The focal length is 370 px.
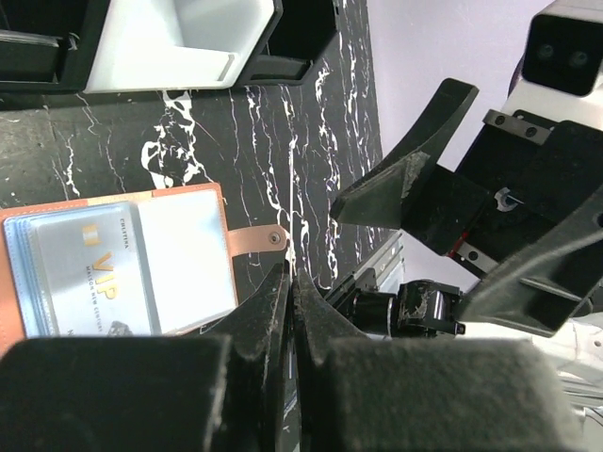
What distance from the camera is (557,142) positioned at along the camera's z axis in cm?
19.8

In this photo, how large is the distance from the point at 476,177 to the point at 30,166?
257 mm

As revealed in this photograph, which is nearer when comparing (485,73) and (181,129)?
(181,129)

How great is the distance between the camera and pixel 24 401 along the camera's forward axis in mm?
31

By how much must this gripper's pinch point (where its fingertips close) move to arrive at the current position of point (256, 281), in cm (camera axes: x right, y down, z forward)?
(-3.5, 3.1, 20.6)

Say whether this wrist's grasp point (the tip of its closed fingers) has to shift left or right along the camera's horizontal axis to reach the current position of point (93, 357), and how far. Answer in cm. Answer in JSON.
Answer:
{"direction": "left", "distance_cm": 1.6}

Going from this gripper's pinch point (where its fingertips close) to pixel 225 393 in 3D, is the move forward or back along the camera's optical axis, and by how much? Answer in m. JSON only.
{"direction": "back", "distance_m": 0.111}

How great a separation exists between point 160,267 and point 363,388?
23.4 cm

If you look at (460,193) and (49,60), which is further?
(460,193)

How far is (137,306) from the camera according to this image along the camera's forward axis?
0.748 ft

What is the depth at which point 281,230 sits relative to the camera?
0.29m

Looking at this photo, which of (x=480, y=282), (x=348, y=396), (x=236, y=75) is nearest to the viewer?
(x=348, y=396)

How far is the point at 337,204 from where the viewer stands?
0.651 feet

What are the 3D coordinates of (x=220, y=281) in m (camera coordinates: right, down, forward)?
(-0.056, 0.039, 0.277)

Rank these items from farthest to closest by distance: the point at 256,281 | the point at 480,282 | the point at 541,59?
the point at 256,281, the point at 541,59, the point at 480,282

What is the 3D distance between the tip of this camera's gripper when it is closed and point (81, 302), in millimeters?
125

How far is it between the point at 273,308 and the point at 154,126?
0.675 ft

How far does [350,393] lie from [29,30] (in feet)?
0.70

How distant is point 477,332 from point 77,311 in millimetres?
428

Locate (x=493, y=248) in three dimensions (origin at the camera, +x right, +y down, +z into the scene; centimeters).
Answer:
(12.2, 1.2, 22.5)

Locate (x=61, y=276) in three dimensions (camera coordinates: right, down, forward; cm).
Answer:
(-12.0, 2.5, 18.9)

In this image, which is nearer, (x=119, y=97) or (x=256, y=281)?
(x=119, y=97)

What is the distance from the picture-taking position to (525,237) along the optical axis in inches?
8.43

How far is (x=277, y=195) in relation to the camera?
390 millimetres

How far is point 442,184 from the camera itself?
238mm

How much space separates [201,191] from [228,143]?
0.253ft

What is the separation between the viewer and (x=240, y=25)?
25.0 cm
